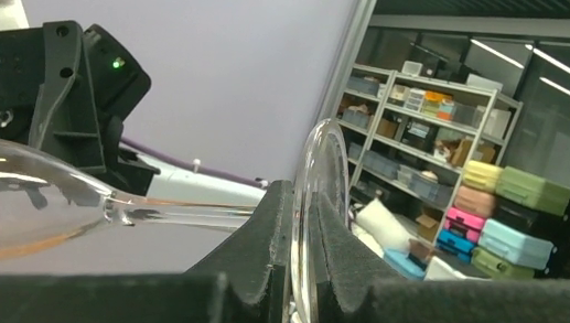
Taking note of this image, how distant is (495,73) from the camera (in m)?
4.550

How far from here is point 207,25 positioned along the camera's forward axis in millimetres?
782

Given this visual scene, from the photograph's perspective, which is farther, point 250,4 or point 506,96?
point 506,96

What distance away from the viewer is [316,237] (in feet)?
0.332

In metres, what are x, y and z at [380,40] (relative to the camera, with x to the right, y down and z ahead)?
(1.154, -1.458, 5.608)

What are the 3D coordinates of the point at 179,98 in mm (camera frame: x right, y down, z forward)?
(-176, -106, 797)

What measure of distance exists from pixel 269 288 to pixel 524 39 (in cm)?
502.6

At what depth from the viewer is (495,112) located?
4.247 m

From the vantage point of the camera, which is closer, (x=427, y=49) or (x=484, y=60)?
(x=484, y=60)

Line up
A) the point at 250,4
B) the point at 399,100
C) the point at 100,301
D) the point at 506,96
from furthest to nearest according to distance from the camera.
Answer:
the point at 399,100
the point at 506,96
the point at 250,4
the point at 100,301

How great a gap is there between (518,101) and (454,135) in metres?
0.663

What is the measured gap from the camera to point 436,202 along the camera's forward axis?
436.3cm

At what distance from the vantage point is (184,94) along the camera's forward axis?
79.9 centimetres

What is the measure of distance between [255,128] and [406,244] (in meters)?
3.329

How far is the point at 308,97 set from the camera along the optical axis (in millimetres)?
897

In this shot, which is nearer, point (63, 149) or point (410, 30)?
point (63, 149)

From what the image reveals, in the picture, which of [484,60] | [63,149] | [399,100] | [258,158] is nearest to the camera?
[63,149]

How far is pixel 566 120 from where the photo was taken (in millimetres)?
4034

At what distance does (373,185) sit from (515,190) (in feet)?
5.274

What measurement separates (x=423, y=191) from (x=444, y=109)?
0.820 m

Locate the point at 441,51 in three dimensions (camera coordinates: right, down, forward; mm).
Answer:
(1679, -1182, 4978)

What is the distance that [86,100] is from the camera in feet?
1.028

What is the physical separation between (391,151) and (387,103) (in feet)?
1.811
